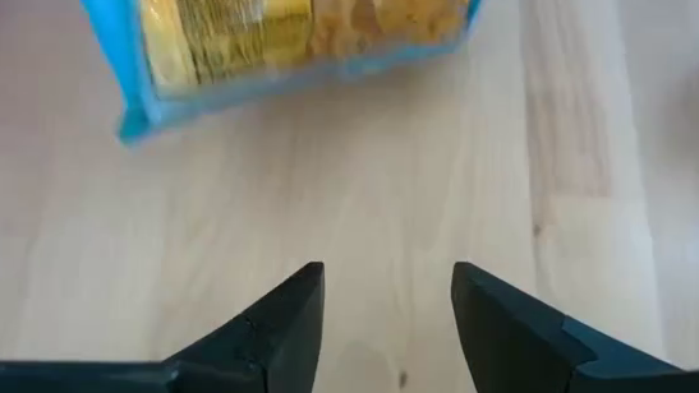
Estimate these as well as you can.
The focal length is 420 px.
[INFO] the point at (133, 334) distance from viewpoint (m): 0.14
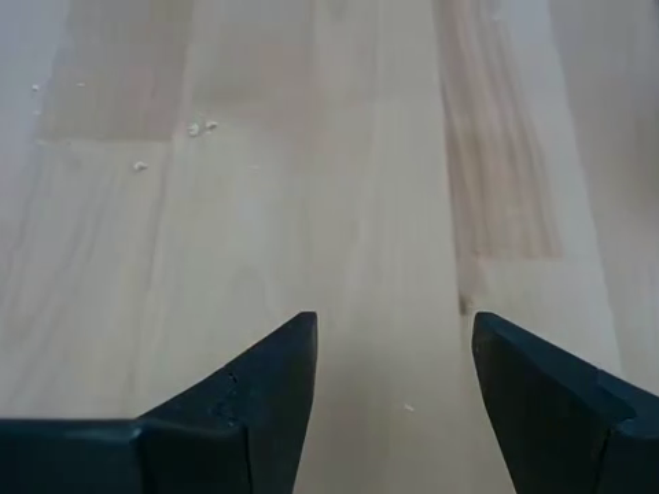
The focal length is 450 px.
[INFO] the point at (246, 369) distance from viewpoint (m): 0.07
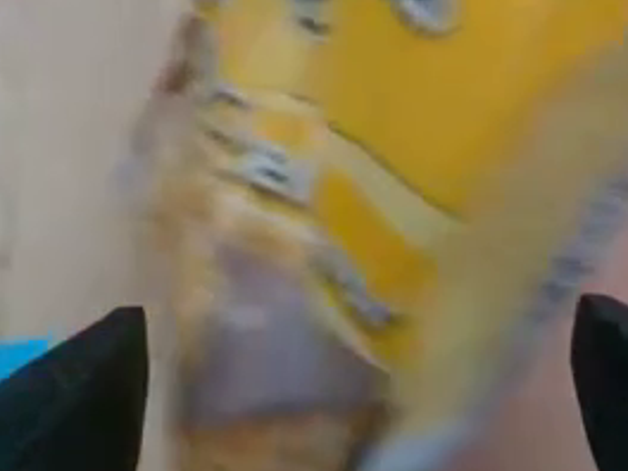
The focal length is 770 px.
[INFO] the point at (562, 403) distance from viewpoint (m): 0.16
